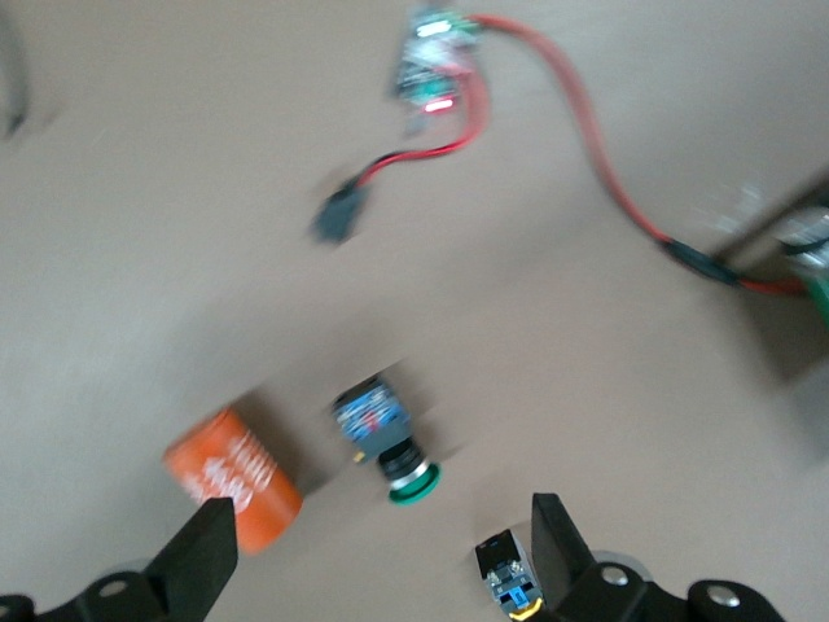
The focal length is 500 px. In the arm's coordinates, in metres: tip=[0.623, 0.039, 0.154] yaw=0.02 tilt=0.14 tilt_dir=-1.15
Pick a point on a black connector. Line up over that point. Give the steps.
Black connector: at (334, 219)
Where the gripper would land: (388, 357)
Offset right in the picture ≈ -0.028 m
Offset up in the picture ≈ 0.089 m
Picture right, in the arm's axes = (cos(yaw), sin(yaw)) = (cos(0.02), sin(0.02)) = (1.000, 0.020)
Picture up, in the arm's axes = (-sin(yaw), cos(yaw)) = (-0.020, 1.000)
Move = offset right * picture right + offset up * picture up = -0.028 * (1.000, 0.020) + 0.089 * (-0.020, 1.000) = (-0.030, 0.088) m
Target = tip + move = (0.623, 0.039) + (-0.030, 0.088) = (0.593, 0.127) m
Length of the move = sqrt((-0.030)^2 + 0.088^2) = 0.093 m
Already lined up (within 0.02 m)? 0.093 >= 0.02, so no
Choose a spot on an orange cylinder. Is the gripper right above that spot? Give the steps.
Orange cylinder: at (216, 460)
Where the gripper would land: (388, 357)
Offset right in the picture ≈ -0.100 m
Offset up in the picture ≈ -0.046 m
Picture right, in the arm's axes = (cos(yaw), sin(yaw)) = (cos(0.02), sin(0.02)) = (1.000, 0.020)
Picture up, in the arm's axes = (-sin(yaw), cos(yaw)) = (-0.020, 1.000)
Move = offset right * picture right + offset up * picture up = -0.100 * (1.000, 0.020) + (-0.046) * (-0.020, 1.000) = (-0.099, -0.048) m
Target = tip + move = (0.623, 0.039) + (-0.099, -0.048) = (0.524, -0.009) m
Length of the move = sqrt((-0.099)^2 + (-0.048)^2) = 0.110 m
Lined up (within 0.02 m)? 0.110 >= 0.02, so no
